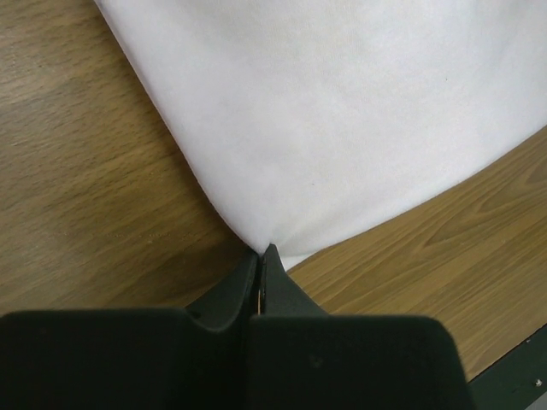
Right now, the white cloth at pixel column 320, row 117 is 63 millimetres from the gripper tips.
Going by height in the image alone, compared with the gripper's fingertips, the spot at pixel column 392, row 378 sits lower.
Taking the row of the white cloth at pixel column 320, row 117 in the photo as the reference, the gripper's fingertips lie below it.
